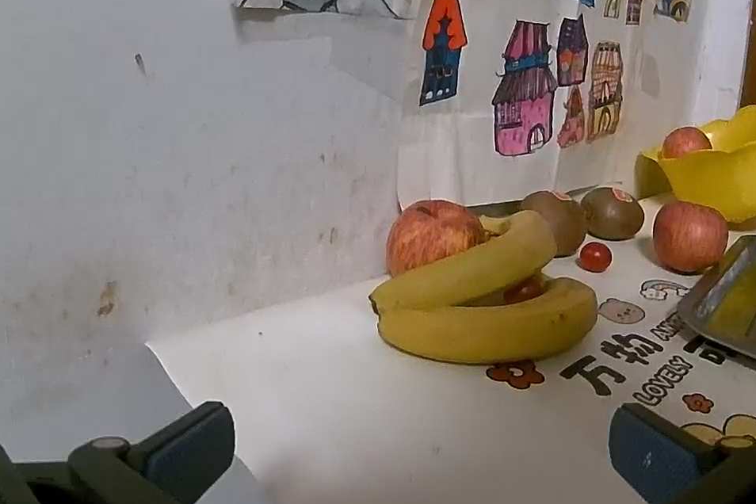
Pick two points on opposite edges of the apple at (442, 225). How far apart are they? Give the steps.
Physical size ≈ 6.2 cm
Endpoints: (386, 247), (474, 214)
Size in pixels = sqrt((474 - 386)^2 + (247 - 214)^2) = 94 px
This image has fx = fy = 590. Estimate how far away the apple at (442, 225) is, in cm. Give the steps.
Depth = focal length * physical size / size in pixels = 590 * 6.2 / 94 = 38.9 cm
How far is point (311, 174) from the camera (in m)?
0.35
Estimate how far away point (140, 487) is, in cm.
7.6
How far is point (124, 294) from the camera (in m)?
0.28
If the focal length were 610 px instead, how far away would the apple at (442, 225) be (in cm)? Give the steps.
Depth = focal length * physical size / size in pixels = 610 * 6.2 / 94 = 40.2 cm
